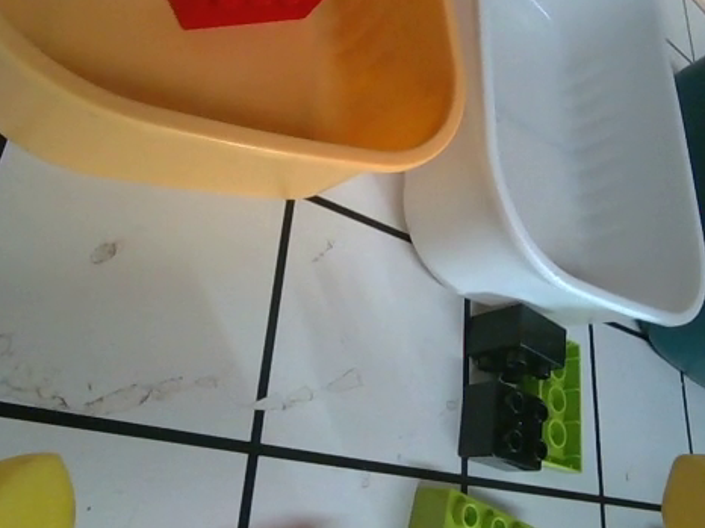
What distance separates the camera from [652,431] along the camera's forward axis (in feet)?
1.142

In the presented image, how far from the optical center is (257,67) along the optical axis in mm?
242

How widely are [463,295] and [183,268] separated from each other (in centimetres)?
12.6

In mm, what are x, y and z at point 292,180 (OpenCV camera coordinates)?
(-20, -28, 200)

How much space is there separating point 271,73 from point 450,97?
79 mm

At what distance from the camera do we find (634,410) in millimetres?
343

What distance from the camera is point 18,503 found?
81 mm

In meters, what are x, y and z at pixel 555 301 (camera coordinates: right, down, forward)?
(0.081, 0.015, 0.238)

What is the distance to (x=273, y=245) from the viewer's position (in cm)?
22.7

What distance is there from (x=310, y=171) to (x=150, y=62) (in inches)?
3.05

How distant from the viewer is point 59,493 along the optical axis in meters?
0.092

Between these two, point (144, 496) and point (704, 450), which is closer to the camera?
point (144, 496)

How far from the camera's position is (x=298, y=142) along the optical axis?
162 mm

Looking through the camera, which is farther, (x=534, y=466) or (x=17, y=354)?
(x=534, y=466)

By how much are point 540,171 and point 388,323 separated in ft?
0.508

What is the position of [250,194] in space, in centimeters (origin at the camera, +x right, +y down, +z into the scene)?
(-3.7, -2.6, 22.0)

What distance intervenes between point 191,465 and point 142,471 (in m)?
0.015

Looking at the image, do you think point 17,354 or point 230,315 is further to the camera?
point 230,315

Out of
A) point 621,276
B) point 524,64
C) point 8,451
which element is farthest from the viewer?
point 524,64

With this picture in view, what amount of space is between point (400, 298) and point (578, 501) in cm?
14.1

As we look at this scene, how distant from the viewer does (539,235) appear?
328mm

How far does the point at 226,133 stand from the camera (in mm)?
149

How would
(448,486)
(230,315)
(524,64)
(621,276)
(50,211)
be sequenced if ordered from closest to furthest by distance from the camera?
(50,211) < (230,315) < (448,486) < (621,276) < (524,64)
